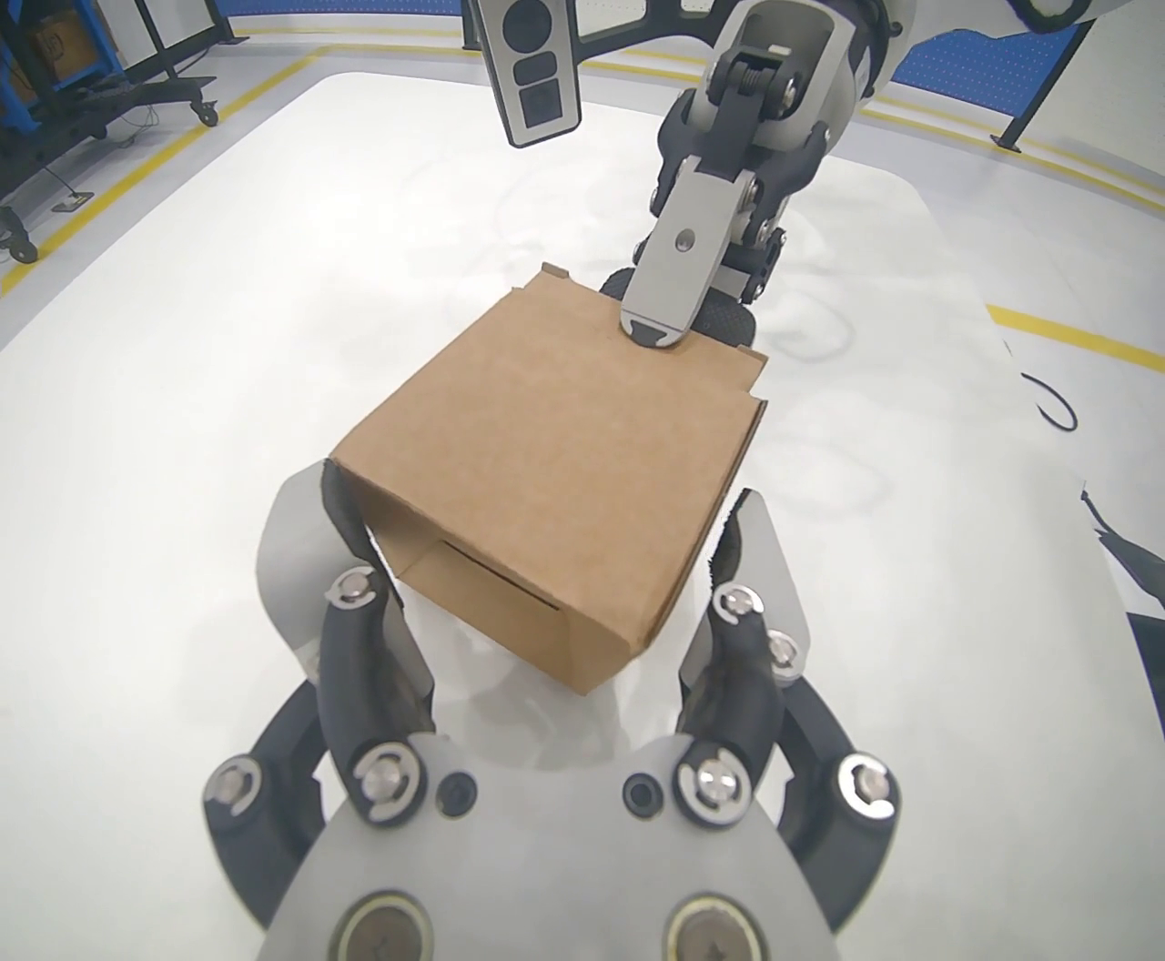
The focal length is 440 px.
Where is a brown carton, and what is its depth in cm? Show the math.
Position in the image: (554, 428)
Opposite edges: (401, 387), (704, 541)
Apparent size = √((704 − 401)² + (541 − 387)²) = 340 px
True size ≈ 8.4 cm
Depth = focal length × true size ÷ apparent size = 440 × 8.4 ÷ 340 = 10.9 cm
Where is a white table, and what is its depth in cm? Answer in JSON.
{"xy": [182, 319], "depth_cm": 22.4}
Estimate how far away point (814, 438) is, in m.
0.216
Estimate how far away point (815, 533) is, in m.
0.188
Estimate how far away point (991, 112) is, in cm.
211.1
